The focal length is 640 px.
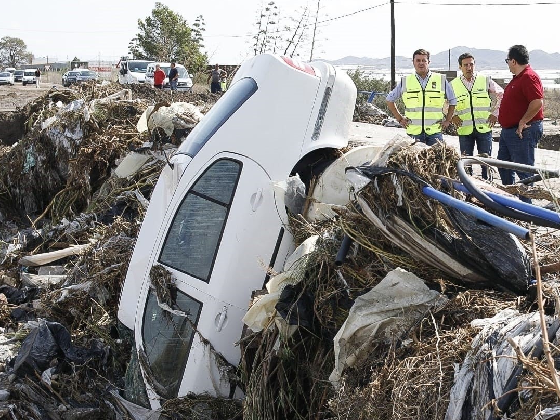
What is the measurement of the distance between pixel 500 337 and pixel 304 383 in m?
1.51

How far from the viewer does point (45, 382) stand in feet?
16.7

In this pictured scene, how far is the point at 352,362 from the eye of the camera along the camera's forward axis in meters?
3.40

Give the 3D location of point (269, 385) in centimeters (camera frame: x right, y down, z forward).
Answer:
(-6, 108, 394)

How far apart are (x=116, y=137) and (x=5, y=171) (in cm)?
281

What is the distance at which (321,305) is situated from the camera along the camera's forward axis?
379 centimetres

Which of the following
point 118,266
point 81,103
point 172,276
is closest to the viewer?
point 172,276

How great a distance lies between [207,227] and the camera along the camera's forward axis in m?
4.49

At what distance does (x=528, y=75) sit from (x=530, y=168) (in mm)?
3471

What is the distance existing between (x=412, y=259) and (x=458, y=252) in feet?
0.96

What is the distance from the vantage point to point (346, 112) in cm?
502

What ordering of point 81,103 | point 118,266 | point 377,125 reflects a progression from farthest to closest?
point 377,125, point 81,103, point 118,266

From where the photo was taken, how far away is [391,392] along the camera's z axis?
10.1 ft

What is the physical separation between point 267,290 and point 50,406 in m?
2.01

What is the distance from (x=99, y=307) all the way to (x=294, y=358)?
275 centimetres

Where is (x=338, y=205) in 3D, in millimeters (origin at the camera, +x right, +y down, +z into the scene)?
(418, -35, 4564)

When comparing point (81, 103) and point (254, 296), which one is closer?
point (254, 296)

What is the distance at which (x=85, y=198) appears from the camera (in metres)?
9.05

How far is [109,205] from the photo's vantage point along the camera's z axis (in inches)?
319

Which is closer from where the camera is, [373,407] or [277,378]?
[373,407]

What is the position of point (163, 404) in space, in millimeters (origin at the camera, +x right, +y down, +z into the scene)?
(-793, 1316, 4373)

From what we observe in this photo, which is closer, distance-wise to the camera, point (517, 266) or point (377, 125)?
point (517, 266)

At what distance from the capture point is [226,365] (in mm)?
4339
